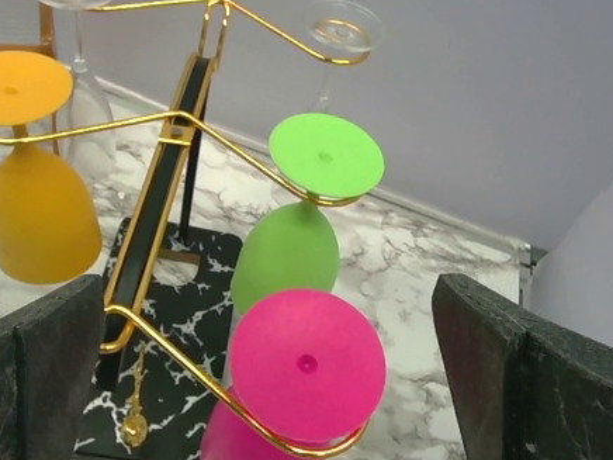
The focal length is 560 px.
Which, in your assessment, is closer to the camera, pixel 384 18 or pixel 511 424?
pixel 511 424

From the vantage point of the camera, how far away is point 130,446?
476mm

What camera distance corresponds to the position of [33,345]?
0.104 metres

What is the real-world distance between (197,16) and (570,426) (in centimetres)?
69.1

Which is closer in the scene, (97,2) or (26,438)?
(26,438)

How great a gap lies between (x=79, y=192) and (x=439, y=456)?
1.390ft

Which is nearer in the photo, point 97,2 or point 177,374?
point 97,2

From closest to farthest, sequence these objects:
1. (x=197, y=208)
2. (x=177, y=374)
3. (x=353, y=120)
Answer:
(x=177, y=374)
(x=197, y=208)
(x=353, y=120)

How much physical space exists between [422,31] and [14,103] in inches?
17.63

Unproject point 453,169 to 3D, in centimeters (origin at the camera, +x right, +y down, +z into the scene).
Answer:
(19.7, -8.1, 74.4)

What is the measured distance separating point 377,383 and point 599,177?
0.562 meters

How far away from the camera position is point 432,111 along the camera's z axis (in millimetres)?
689

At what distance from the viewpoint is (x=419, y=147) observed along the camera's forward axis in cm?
73.2

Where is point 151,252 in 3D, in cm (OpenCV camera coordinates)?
(-8.4, 1.2, 29.7)

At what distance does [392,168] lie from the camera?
76.8cm

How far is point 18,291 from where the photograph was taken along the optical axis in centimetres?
55.7

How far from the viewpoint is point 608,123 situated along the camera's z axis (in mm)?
639

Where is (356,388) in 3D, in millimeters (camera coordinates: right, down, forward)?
(23, 74, 261)

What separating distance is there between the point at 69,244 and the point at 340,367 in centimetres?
26.3

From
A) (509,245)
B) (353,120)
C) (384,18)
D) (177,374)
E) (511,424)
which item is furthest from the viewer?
(509,245)

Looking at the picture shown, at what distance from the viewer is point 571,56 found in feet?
1.957

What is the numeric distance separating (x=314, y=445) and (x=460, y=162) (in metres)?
0.553

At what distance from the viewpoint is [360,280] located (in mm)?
674
